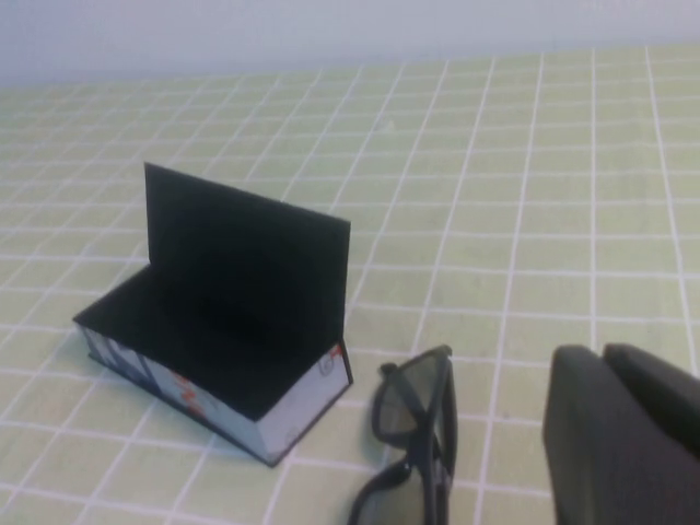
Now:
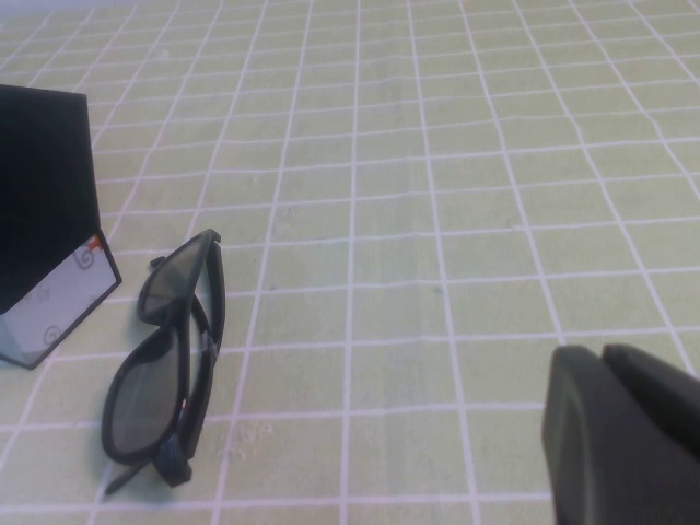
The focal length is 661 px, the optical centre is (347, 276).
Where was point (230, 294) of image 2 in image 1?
[460, 416]
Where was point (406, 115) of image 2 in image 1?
[652, 218]
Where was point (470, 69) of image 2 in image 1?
out of view
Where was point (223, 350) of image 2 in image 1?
[456, 483]
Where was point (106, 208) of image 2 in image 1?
hidden
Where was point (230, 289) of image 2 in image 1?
[460, 410]
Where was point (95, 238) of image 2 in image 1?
[337, 347]
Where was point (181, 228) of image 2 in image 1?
[408, 328]
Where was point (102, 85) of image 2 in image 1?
[330, 158]
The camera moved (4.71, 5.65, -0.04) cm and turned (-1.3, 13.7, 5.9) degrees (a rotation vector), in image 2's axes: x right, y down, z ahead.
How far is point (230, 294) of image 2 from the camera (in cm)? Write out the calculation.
Match in image 1: (460, 416)
Lens distortion: small
Corrected for the turn = (460, 416) rotated by (1.3, -13.7, -5.9) degrees = (314, 394)
Disparity in y = 394 − 294 = 100 px
Pixels from centre = 394 − 276 = 118 px
Depth = (focal length × move down − pixels from centre × move ahead) / disparity = (661 × 5.65 − 118 × (-0.04)) / 100 = (3734.65 − (-4.72)) / 100 = 3739.37 / 100 = 37.4 cm
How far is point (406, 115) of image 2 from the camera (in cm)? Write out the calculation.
Match in image 1: (652, 218)
Lens distortion: small
Corrected for the turn = (652, 218) rotated by (1.3, -13.7, -5.9) degrees = (470, 187)
Disparity in y = 187 − 115 = 72 px
Pixels from centre = 187 − 276 = -89 px
Depth = (focal length × move down − pixels from centre × move ahead) / disparity = (661 × 5.65 − (-89) × (-0.04)) / 72 = (3734.65 − 3.56) / 72 = 3731.09 / 72 = 51.8 cm
